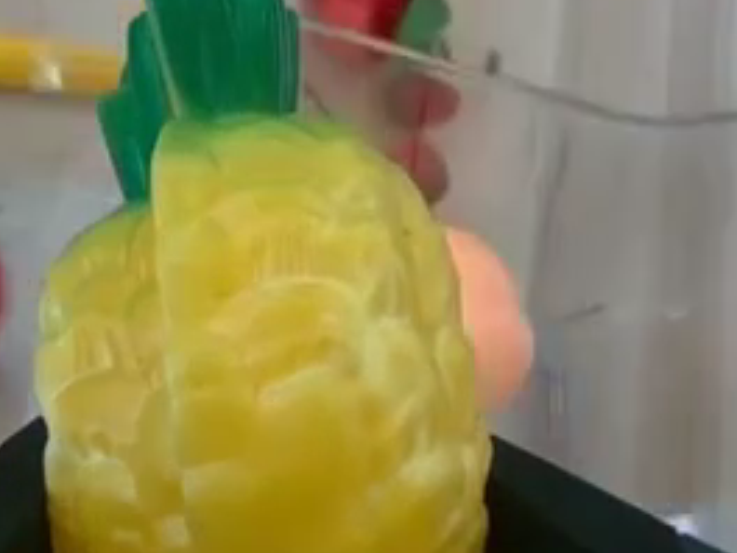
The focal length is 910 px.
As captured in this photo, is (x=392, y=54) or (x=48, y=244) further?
(x=392, y=54)

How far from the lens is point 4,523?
0.072m

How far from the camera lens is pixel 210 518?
70 mm

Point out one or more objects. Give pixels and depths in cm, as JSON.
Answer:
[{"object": "toy pineapple", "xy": [252, 459], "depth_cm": 7.0}]

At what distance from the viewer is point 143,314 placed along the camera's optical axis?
0.247ft

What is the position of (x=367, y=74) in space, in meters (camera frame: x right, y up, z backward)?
(-0.002, 0.061, -0.280)

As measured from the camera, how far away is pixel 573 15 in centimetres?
32.9

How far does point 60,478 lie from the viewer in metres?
0.076

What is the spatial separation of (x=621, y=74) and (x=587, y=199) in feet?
0.170

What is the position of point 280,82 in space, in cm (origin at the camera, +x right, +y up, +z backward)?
(-0.9, 1.9, -9.1)

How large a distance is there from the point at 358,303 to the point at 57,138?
0.582 ft

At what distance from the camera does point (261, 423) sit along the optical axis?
0.231 feet

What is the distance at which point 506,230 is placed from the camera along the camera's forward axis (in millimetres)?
290

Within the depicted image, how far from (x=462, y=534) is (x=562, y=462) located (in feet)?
0.657

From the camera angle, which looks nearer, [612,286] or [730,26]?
[612,286]

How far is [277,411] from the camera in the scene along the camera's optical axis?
0.232ft

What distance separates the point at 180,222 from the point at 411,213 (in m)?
0.023

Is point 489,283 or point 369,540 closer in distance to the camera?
point 369,540
